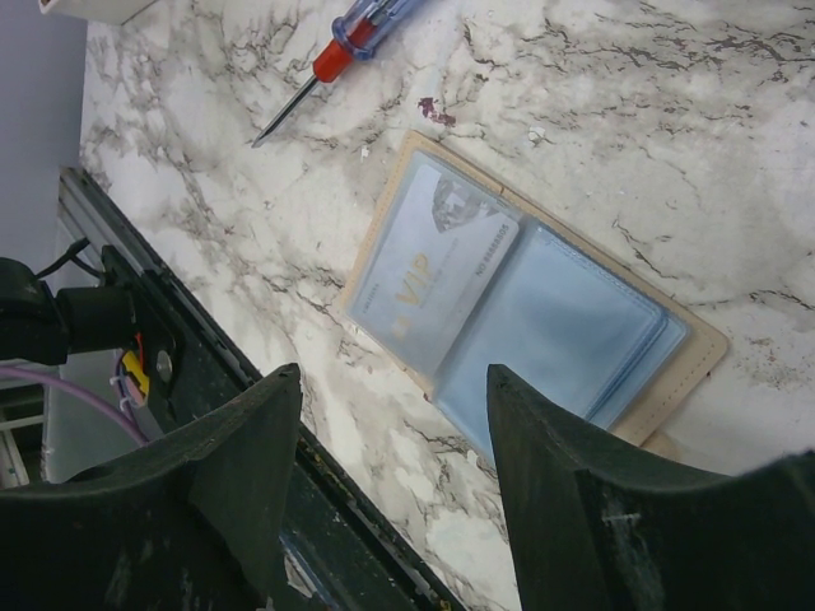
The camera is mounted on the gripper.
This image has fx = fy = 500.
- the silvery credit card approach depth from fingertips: 0.084 m
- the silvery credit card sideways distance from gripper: 0.023 m to the right
